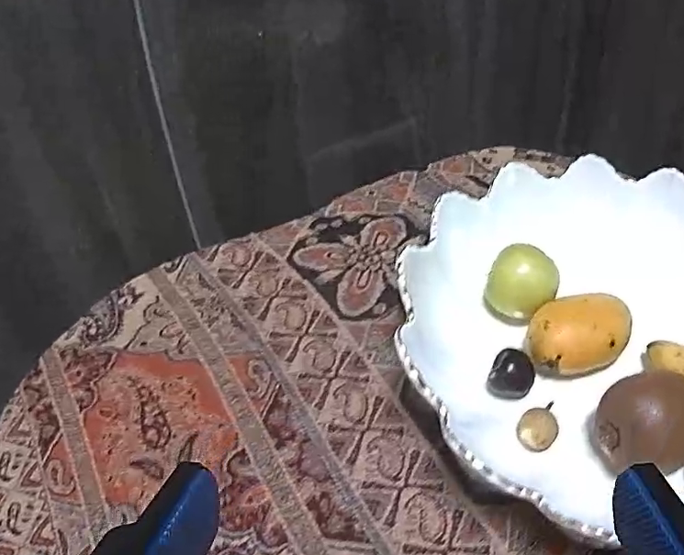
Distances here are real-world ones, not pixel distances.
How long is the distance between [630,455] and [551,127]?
1.577 feet

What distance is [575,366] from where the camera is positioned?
295mm

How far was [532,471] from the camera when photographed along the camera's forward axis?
264mm

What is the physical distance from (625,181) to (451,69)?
21.7cm

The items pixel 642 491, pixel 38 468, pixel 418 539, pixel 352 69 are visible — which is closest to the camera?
pixel 642 491

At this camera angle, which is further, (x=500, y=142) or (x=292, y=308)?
(x=500, y=142)

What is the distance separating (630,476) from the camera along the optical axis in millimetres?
96

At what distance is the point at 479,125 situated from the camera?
0.567 metres

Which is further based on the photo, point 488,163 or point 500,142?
point 500,142

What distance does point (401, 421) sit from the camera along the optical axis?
30.9 centimetres

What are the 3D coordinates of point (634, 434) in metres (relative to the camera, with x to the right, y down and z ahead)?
(0.139, 0.075, 0.237)

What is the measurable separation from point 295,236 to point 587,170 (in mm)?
224

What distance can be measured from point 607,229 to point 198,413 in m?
0.298

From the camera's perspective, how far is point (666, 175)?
0.354 meters

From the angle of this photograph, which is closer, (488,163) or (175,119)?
(175,119)

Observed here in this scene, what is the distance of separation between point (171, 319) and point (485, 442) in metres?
0.232

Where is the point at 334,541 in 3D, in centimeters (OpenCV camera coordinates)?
(-0.6, 13.1, 26.0)

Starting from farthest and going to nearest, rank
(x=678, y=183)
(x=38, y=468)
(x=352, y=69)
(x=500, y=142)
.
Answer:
(x=500, y=142), (x=352, y=69), (x=678, y=183), (x=38, y=468)

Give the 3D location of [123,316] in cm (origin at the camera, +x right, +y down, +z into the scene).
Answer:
(-16.0, 2.6, 39.0)

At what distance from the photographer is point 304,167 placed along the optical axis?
0.497m

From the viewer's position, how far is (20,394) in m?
0.343

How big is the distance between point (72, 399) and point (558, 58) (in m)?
0.570

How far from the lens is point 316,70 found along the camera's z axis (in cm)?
44.4
